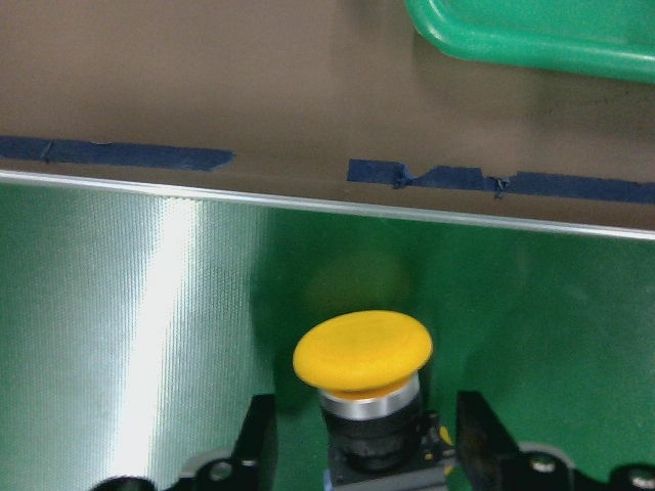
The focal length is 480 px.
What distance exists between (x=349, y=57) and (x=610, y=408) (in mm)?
165

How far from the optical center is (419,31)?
18.0 centimetres

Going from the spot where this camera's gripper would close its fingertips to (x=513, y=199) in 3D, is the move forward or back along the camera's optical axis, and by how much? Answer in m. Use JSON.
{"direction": "forward", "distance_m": 0.054}

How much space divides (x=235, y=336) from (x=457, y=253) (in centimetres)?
7.4

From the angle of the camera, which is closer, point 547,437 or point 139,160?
point 547,437

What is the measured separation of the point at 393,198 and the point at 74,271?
0.130 meters

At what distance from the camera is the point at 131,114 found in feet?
0.674

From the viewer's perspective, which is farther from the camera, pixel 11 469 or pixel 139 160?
pixel 139 160

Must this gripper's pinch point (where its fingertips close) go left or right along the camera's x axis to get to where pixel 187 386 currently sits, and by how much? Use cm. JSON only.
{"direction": "left", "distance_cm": 5.7}

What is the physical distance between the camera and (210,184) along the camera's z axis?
0.691 ft

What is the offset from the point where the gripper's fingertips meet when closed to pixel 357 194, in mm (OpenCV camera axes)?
(1, -80, 52)

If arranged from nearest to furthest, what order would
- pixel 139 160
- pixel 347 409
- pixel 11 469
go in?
pixel 347 409
pixel 11 469
pixel 139 160

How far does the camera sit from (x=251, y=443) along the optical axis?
0.404 ft

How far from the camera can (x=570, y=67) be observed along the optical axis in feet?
0.592

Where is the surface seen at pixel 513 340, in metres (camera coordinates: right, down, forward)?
(0.059, 0.030, 0.153)

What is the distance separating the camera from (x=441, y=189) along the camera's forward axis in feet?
0.697

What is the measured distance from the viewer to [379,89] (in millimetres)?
204

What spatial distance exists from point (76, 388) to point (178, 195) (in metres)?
0.071

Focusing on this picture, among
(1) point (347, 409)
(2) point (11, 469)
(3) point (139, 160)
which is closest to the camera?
(1) point (347, 409)

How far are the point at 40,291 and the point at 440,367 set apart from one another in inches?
5.03

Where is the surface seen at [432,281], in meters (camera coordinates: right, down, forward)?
(0.032, 0.011, 0.149)

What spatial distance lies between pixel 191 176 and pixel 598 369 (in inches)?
6.84

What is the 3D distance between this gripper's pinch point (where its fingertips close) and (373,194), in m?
0.096

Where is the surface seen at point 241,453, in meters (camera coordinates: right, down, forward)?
(-0.022, 0.052, 0.118)

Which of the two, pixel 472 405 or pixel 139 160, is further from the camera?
pixel 139 160

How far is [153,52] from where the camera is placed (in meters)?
0.201

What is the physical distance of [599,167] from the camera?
211mm
